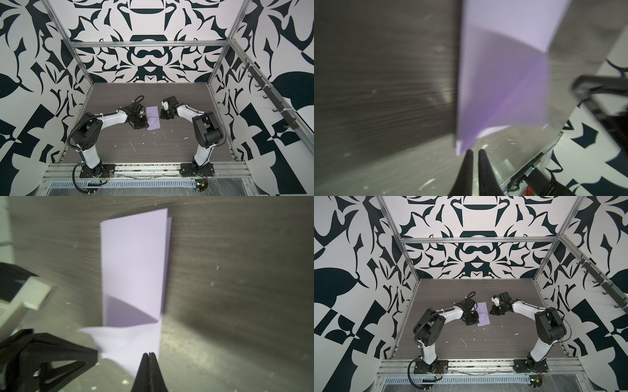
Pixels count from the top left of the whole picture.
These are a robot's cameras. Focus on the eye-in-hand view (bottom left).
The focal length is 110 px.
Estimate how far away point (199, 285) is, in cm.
10.8
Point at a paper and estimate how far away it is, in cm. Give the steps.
Location: (134, 263)
Endpoints: (116, 363), (133, 214)
Size in pixels = √((133 - 116)² + (363 - 214)²) = 150 px
True size ≈ 20.9 cm
Depth = focal length × true size / size in pixels = 110 × 20.9 / 150 = 15.3 cm
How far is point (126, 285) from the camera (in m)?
0.15
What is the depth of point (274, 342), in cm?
8.6
